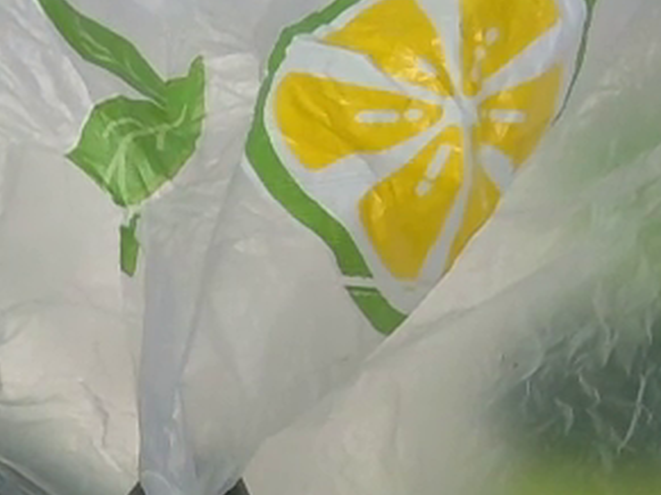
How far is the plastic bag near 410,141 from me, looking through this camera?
Approximately 12.8 cm
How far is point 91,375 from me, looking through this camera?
Approximately 40.0 cm
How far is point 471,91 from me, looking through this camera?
Approximately 13.3 cm
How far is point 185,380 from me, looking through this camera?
Approximately 12.5 cm
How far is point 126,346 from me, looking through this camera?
Approximately 39.7 cm
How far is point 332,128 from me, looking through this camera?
Approximately 12.7 cm
